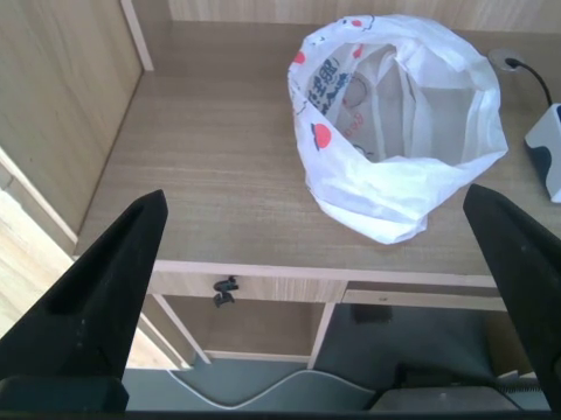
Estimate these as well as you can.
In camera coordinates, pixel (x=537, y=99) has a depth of 60 cm.
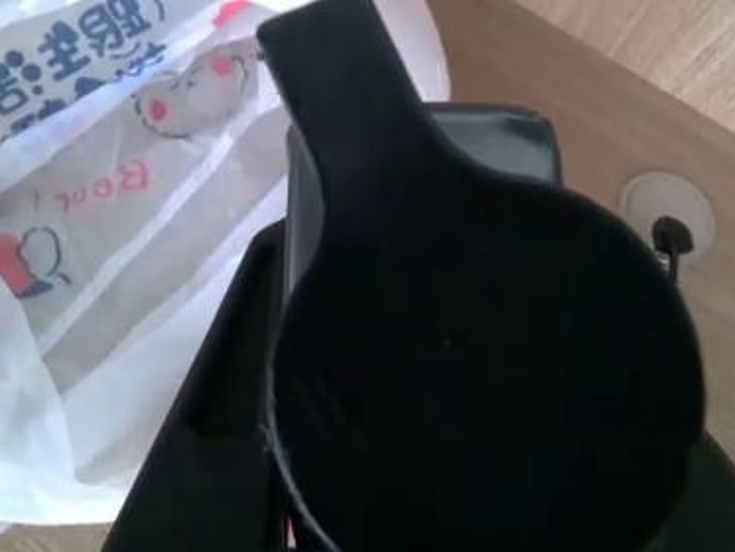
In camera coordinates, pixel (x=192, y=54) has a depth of 34 cm.
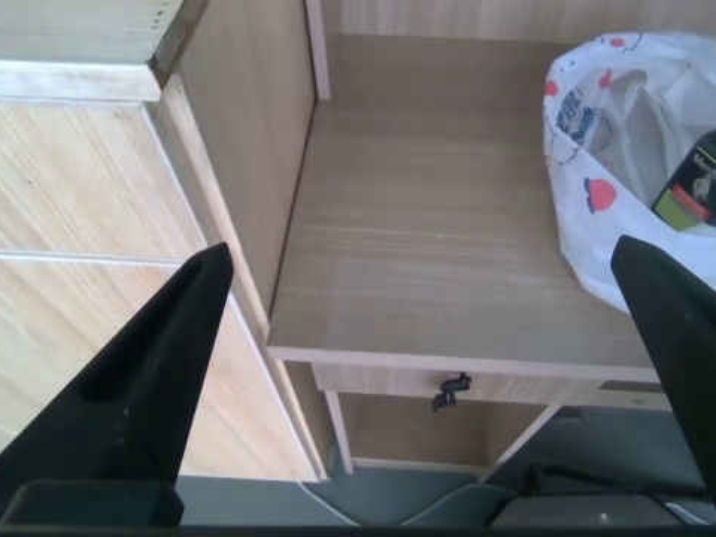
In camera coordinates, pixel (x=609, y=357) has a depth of 42 cm.
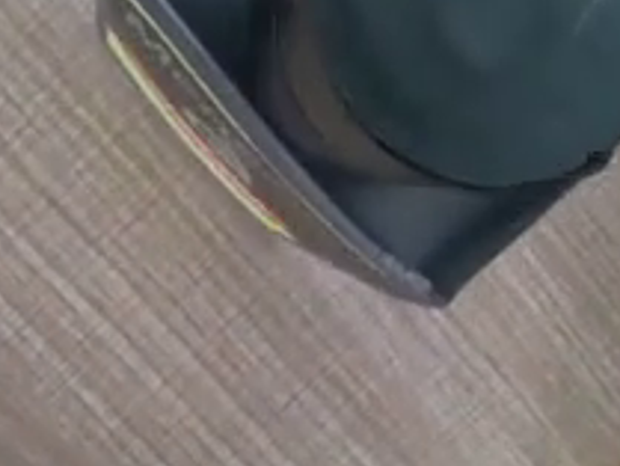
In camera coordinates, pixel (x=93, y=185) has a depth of 21 cm.
